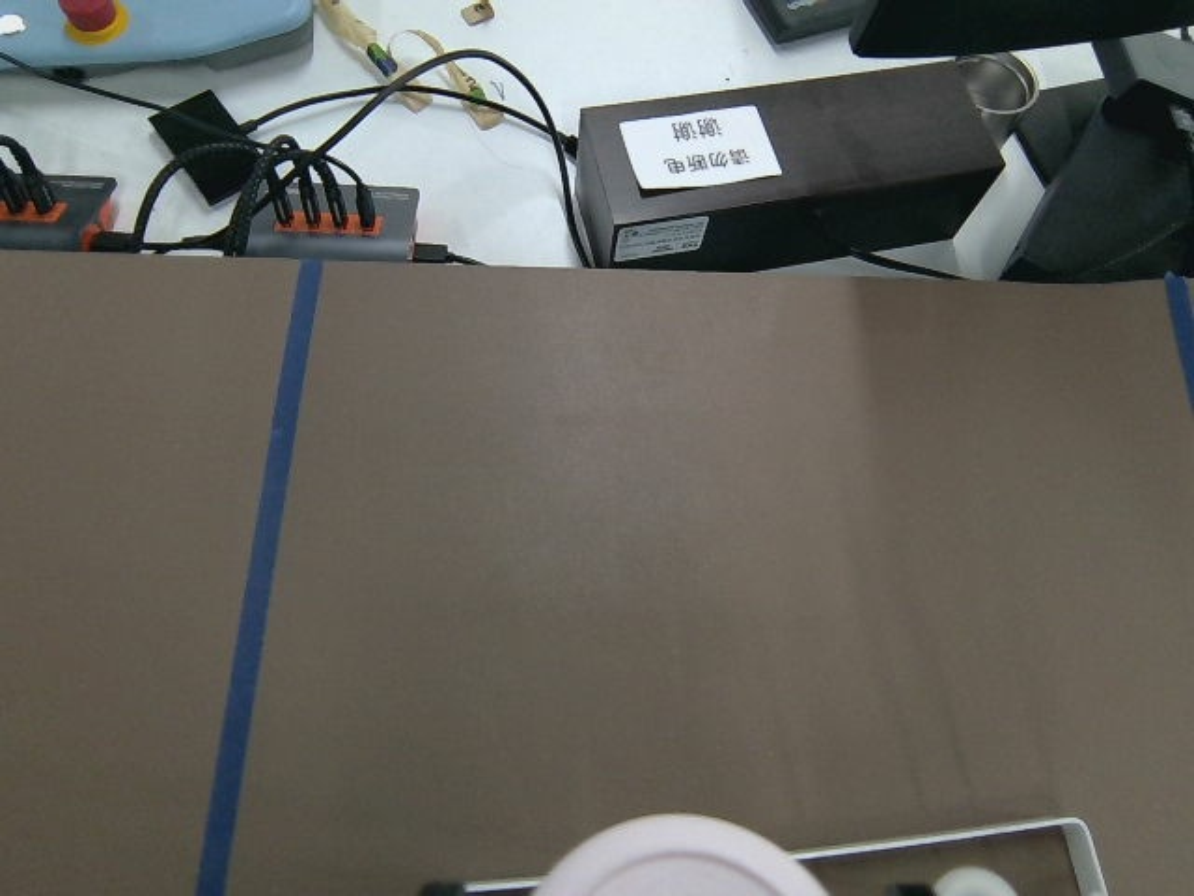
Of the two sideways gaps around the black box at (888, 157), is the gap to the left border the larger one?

yes

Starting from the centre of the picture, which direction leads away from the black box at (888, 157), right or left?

left

